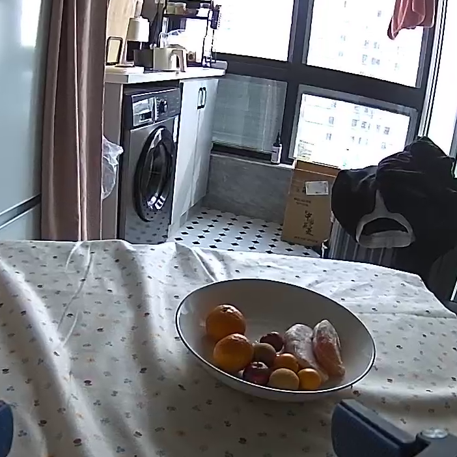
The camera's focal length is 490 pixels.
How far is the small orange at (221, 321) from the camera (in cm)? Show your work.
Real span ≈ 4.1 cm
Edge pixels: (205, 326), (243, 316)
Span in pixels = √((243 − 205)² + (326 − 316)²) = 39 px
Depth = focal length × real span ÷ span in pixels = 490 × 4.1 ÷ 39 = 51.5 cm
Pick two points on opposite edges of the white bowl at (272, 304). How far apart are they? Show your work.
Real span ≈ 20.4 cm
Edge pixels: (175, 318), (372, 362)
Span in pixels = √((372 − 175)² + (362 − 318)²) = 202 px
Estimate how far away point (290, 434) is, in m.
0.402
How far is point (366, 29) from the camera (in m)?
2.426
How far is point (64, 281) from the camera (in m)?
0.609
